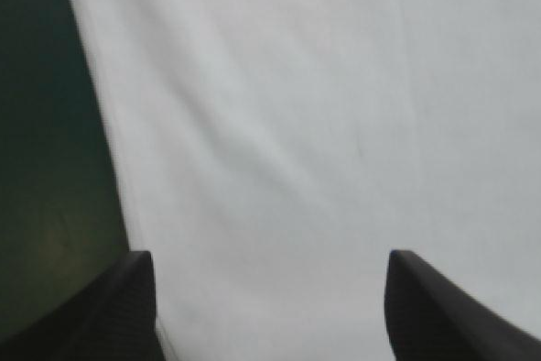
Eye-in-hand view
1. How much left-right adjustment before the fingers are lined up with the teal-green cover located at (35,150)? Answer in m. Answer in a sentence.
The side offset from the fingertips to the teal-green cover located at (35,150) works out to 0.100 m to the left.
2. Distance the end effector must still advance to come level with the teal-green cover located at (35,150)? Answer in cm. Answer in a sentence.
To be level with the teal-green cover located at (35,150), the gripper must still advance 8.4 cm.
